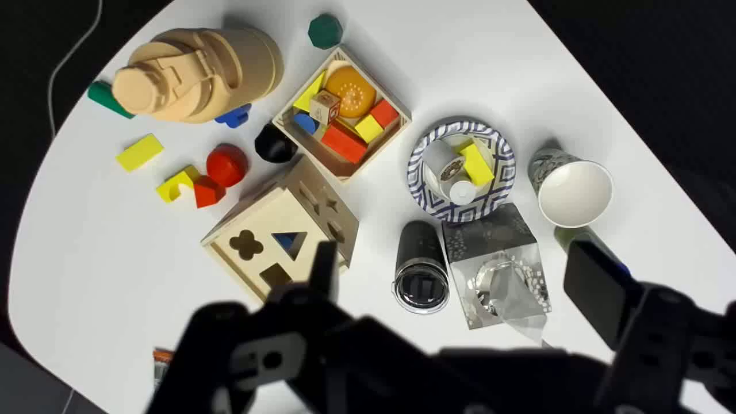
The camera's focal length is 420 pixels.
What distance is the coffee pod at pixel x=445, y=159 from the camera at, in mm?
568 mm
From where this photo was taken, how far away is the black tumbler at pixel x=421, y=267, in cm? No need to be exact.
53 cm
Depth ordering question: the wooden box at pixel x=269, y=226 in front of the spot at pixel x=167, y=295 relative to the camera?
yes
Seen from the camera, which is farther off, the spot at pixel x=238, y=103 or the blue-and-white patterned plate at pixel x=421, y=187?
the blue-and-white patterned plate at pixel x=421, y=187
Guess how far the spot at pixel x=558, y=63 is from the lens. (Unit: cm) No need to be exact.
56 cm
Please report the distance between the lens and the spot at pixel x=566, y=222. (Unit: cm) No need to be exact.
54 cm
